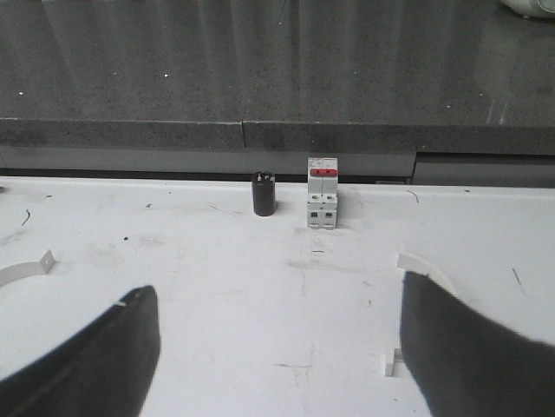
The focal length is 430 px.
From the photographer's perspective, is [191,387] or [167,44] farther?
[167,44]

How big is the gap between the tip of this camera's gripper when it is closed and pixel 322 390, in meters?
0.280

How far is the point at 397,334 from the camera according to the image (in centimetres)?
40.2

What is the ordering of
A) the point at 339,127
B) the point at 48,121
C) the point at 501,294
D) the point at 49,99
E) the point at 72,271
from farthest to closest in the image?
the point at 49,99, the point at 48,121, the point at 339,127, the point at 72,271, the point at 501,294

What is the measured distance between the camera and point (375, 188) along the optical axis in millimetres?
579

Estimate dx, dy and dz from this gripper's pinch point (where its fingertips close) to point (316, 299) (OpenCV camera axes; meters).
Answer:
(0.040, 0.071, 0.321)

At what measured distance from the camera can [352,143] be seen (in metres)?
0.545

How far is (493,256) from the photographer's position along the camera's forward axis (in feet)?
1.556

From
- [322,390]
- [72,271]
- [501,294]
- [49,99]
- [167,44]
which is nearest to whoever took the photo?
[322,390]

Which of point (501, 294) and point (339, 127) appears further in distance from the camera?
point (339, 127)

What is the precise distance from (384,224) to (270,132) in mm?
184

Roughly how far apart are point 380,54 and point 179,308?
516 mm

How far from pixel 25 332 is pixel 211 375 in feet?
0.632

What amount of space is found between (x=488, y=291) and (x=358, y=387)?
17.7cm

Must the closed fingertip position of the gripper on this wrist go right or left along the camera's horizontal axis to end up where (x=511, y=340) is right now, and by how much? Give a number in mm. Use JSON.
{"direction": "right", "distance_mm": 42}

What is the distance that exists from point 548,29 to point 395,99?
16.67 inches

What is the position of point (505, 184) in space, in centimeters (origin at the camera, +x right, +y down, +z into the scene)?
(30.9, -1.9, 57.7)

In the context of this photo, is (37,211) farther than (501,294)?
Yes

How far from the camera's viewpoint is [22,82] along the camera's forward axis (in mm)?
669

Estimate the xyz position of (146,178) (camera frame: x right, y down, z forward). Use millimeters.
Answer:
(-186, -29, 623)

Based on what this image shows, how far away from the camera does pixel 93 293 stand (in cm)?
45.5

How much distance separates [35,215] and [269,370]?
382 mm

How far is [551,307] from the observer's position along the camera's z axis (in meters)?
0.420

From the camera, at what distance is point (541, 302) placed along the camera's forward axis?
424mm

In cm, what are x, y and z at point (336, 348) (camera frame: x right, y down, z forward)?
(5.6, 13.7, 39.3)

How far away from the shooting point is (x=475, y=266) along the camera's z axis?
18.31 inches

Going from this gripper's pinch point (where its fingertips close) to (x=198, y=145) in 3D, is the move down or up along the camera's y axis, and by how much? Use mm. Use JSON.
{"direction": "up", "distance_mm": 102}
